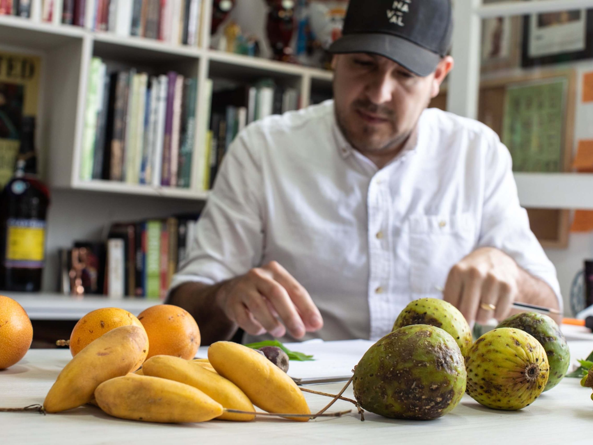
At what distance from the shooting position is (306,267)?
1615mm

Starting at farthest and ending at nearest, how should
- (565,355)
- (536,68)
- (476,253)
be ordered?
(536,68) > (476,253) > (565,355)

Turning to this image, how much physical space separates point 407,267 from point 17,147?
1.38m

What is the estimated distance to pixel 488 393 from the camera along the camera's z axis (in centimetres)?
60

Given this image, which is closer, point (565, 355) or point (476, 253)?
point (565, 355)

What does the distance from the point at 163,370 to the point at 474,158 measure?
1.37 meters

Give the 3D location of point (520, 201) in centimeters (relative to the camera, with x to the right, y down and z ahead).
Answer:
(70, -7, 211)

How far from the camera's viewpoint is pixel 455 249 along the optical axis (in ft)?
5.49

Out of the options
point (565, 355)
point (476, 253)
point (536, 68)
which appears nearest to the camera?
point (565, 355)

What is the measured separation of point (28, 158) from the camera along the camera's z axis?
6.95 ft

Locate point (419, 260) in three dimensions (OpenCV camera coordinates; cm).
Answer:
(30, 9, 165)

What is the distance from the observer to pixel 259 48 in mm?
2567

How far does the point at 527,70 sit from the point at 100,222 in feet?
4.99

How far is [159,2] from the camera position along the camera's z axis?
2190mm

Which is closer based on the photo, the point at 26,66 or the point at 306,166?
the point at 306,166

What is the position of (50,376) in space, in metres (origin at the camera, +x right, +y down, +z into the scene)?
(-0.25, 0.16, 0.70)

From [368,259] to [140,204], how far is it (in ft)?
3.68

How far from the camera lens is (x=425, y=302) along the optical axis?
682 millimetres

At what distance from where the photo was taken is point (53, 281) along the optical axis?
7.52 feet

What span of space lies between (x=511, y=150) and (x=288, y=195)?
34.9 inches

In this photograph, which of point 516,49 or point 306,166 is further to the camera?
point 516,49

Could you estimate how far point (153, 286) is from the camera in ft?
7.36

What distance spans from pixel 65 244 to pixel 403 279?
125 centimetres
